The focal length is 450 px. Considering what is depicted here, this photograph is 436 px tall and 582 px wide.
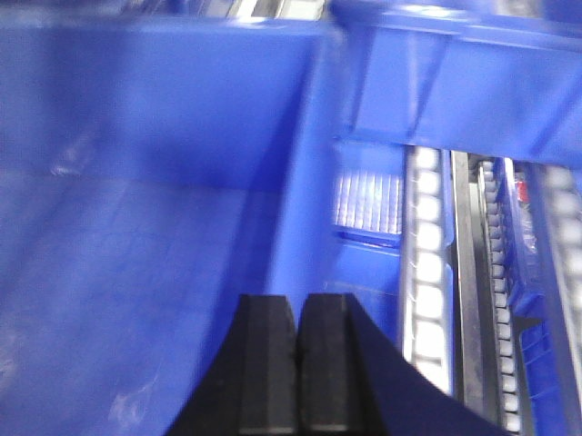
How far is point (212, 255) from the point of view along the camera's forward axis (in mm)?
390

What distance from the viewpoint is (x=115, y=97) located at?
0.36 meters

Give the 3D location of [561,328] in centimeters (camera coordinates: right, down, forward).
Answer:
(25.3, 11.7, 42.1)

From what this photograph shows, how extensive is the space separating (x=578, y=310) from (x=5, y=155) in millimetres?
577

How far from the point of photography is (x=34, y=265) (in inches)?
15.55

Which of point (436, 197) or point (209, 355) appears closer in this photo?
point (209, 355)

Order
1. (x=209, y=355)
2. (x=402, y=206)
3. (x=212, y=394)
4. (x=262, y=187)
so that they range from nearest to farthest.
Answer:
(x=212, y=394), (x=209, y=355), (x=262, y=187), (x=402, y=206)

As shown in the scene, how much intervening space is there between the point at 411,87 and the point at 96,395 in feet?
1.26

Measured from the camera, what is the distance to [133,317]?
34.6 centimetres

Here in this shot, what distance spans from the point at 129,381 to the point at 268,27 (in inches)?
10.56

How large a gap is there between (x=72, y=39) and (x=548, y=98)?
16.71 inches

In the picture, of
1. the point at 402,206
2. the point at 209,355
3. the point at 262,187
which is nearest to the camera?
the point at 209,355

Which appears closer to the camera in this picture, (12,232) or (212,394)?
(212,394)

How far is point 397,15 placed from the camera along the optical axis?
39.8 cm

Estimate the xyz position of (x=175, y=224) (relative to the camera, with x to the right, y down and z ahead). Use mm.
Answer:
(-102, 19, 402)

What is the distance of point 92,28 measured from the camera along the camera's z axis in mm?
322

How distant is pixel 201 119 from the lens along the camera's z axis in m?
0.37

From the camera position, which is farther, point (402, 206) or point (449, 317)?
point (402, 206)

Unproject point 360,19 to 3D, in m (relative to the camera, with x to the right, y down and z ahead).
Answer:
(0.063, -0.166, 0.405)

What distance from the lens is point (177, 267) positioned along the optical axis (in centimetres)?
38.0

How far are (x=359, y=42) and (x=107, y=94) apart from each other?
229mm

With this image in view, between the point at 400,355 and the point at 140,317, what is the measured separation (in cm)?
29.8

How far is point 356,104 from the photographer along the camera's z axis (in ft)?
1.58
